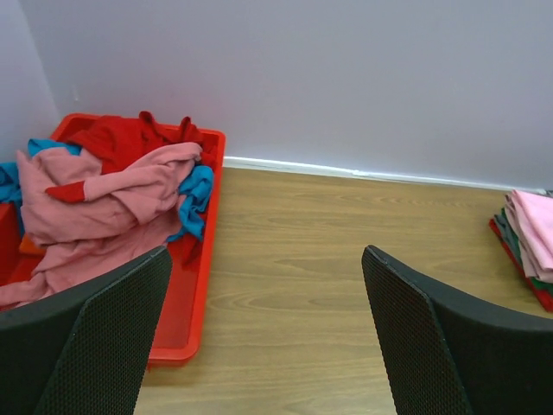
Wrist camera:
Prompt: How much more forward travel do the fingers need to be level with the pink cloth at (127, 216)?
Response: To be level with the pink cloth at (127, 216), the gripper must still advance 21.2 centimeters.

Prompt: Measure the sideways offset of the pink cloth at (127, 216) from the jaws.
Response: Compared with the fingertips, the pink cloth at (127, 216) sits off to the side by 20.2 centimeters left.

